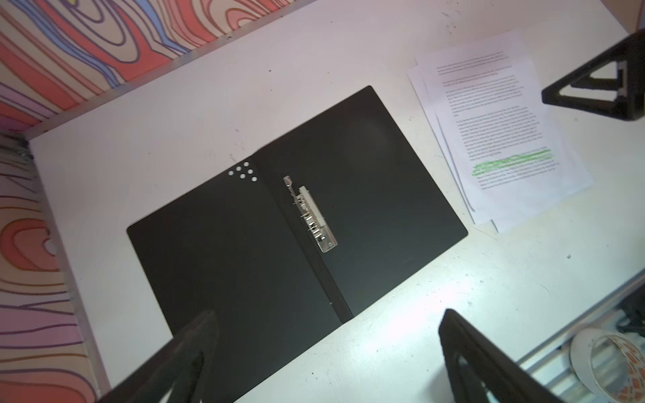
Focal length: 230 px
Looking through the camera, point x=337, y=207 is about 386 mm away.
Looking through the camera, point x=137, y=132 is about 408 mm away.
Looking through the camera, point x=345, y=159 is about 401 mm away.
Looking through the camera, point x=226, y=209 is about 384 mm away.
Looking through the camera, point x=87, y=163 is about 398 mm away.
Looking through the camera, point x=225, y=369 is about 343 mm away.
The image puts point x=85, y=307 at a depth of 357 mm.
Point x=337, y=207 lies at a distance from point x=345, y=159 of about 83 mm.
